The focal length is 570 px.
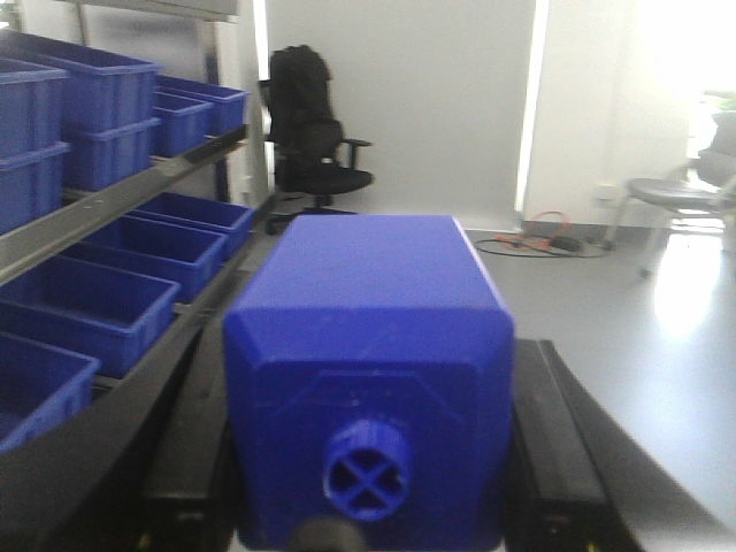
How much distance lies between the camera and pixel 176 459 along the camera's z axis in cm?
8.2

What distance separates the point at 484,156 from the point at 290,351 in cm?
326.8

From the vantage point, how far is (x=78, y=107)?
4.500 ft

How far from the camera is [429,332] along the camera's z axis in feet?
0.269

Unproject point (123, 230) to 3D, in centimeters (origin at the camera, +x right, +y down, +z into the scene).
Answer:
(-89.8, -7.7, 223.3)

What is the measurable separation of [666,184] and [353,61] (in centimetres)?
176.7

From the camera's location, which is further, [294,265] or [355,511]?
[294,265]

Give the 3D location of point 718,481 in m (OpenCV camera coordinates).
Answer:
(0.948, 0.601, 1.482)

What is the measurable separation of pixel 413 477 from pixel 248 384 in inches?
1.09

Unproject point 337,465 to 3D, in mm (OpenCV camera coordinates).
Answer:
(-2, 30, 80)

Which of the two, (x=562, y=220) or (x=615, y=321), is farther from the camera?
(x=562, y=220)

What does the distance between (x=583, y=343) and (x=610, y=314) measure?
0.310 meters

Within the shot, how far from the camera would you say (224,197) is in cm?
268.6

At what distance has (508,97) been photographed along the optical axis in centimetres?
310.1

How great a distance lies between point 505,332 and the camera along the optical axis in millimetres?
83

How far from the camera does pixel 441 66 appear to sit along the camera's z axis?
3125mm

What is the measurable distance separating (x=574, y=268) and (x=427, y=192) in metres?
0.938

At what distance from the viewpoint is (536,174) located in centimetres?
318.0

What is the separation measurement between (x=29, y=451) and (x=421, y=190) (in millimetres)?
3313

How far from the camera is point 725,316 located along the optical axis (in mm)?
2365

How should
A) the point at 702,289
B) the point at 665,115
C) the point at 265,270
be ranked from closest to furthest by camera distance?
the point at 265,270 < the point at 702,289 < the point at 665,115

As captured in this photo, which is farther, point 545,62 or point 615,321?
point 545,62

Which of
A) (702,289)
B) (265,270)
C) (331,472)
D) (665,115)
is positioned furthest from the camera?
(665,115)
